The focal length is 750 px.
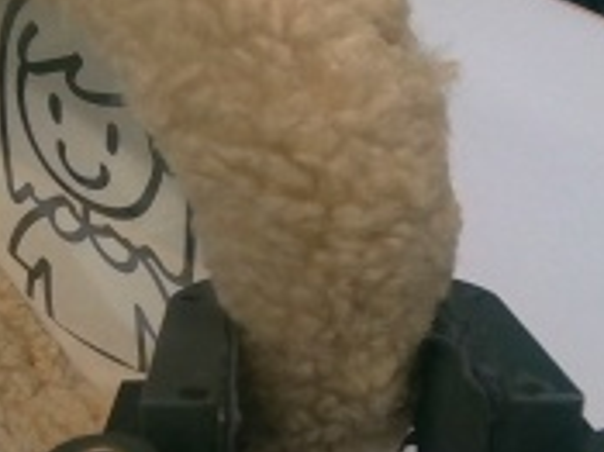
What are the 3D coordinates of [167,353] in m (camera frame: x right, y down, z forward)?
(-0.015, 0.014, 0.081)

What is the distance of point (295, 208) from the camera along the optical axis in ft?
0.27

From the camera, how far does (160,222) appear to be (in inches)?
4.23

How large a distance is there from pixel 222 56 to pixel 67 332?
0.07 m

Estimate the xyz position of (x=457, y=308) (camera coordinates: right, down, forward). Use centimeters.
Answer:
(1.9, 1.0, 9.4)

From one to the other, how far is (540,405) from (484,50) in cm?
32.9

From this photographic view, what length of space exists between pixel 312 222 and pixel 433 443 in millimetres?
30

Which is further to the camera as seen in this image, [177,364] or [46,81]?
[46,81]

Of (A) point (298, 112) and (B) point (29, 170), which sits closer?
(A) point (298, 112)

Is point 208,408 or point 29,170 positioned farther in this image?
point 29,170

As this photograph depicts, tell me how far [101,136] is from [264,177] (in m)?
0.04

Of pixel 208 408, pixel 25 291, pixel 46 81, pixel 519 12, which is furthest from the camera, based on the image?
pixel 519 12

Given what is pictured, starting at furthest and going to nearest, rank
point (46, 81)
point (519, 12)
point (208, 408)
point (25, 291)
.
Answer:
1. point (519, 12)
2. point (25, 291)
3. point (46, 81)
4. point (208, 408)

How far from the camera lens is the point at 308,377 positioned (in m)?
0.09

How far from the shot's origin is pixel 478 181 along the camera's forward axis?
1.017 ft

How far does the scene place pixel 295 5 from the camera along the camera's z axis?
78 mm

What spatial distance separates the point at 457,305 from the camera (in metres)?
0.09

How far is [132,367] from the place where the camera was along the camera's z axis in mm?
128

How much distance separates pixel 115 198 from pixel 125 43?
3.6 centimetres

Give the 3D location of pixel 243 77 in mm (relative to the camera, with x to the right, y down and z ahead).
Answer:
(-6, -15, 77)

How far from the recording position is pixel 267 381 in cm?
9.0

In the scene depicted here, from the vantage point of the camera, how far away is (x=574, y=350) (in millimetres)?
254

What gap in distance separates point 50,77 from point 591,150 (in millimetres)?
278
